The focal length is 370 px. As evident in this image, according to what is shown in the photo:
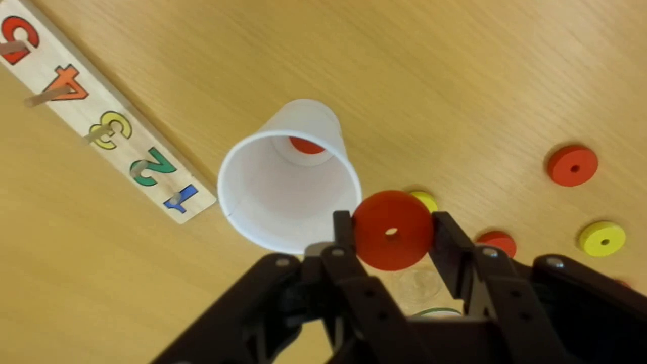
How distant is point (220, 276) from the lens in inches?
16.35

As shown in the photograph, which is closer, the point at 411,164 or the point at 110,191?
the point at 411,164

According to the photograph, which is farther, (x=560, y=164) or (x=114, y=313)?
(x=114, y=313)

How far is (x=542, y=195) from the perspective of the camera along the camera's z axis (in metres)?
0.34

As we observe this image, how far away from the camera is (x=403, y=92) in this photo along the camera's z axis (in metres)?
0.30

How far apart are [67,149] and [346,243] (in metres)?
0.33

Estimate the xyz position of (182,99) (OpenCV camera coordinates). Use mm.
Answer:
(-121, -72, 314)

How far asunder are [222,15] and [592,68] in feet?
0.93

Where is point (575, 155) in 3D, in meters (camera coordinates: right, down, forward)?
(0.207, -0.024, 0.308)

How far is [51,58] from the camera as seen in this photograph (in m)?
0.29

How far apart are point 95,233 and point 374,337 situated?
15.91 inches

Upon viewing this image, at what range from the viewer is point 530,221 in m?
0.35

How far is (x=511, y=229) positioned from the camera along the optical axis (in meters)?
0.36

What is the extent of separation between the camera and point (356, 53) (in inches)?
11.31

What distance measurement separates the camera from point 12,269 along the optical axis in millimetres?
427

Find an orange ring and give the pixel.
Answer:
(393, 245)

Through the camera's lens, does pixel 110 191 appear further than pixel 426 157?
Yes

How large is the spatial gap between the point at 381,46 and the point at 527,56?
0.360ft
